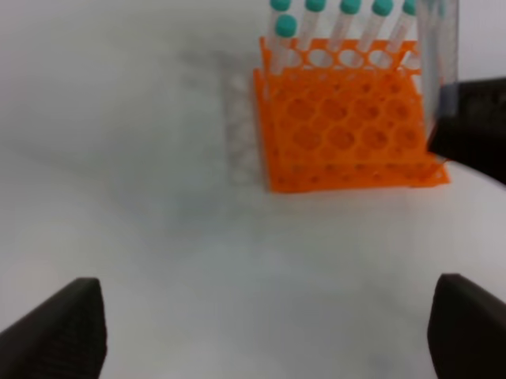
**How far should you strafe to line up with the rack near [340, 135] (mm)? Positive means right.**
+85

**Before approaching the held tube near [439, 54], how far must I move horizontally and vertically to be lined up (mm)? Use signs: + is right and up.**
(+82, +47)

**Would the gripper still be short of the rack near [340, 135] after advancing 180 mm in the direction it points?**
yes

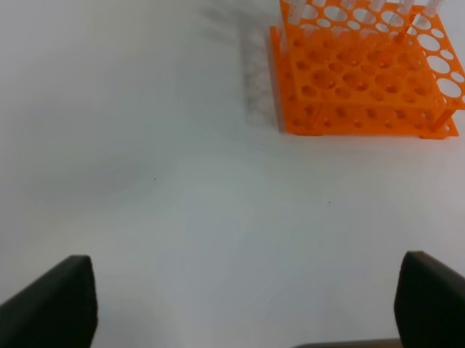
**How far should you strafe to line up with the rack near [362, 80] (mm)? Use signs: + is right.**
+136

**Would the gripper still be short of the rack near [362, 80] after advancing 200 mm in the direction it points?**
yes

